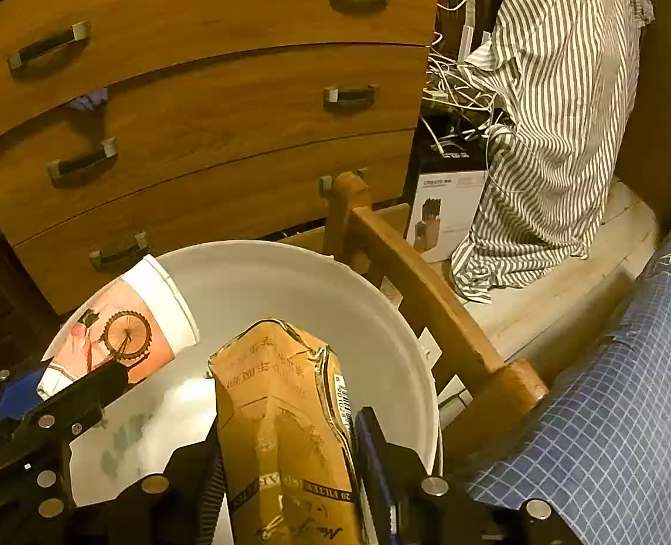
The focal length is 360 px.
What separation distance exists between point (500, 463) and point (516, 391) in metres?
0.06

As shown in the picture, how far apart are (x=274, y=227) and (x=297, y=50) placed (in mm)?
334

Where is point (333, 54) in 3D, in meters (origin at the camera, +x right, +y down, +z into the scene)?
(0.006, -0.340, 0.486)

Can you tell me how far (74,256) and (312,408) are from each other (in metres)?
0.56

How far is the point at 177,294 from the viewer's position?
0.16 metres

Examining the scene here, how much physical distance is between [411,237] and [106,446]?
0.79 meters

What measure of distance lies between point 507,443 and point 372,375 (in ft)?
0.36

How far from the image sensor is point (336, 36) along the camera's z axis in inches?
18.18

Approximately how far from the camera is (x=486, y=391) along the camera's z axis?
20.0cm

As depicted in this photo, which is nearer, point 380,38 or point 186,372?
point 186,372

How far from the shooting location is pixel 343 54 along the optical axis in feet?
1.62

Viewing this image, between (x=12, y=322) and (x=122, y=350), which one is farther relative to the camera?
(x=12, y=322)

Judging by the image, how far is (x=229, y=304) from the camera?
27.0 centimetres

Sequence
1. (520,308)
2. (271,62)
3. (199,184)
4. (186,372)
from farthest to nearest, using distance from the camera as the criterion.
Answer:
(520,308), (199,184), (271,62), (186,372)

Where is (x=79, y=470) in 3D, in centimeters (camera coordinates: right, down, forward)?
(-17.3, 12.9, 17.1)

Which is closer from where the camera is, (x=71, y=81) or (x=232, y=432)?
(x=232, y=432)

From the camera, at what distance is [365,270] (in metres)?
0.33

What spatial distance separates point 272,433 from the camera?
3.15 inches

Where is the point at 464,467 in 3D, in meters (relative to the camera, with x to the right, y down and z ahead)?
(0.092, 0.128, 0.209)

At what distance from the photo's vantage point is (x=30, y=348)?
1.768ft

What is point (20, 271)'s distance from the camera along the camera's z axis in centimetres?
45.5

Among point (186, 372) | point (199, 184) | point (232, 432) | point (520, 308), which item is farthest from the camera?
point (520, 308)

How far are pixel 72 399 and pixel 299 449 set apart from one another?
87 mm
